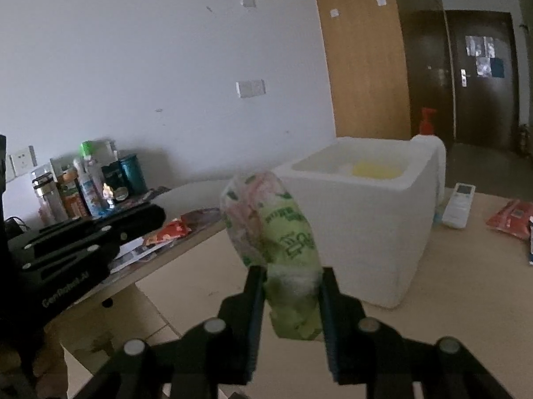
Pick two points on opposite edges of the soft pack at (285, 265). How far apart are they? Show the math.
True span ≈ 8.8 cm
Endpoints: (242, 175), (319, 335)
Span in pixels = sqrt((319 - 242)^2 + (335 - 175)^2) = 178 px
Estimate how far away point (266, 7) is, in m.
1.250
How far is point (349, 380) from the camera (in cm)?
6.5
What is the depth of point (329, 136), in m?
1.909
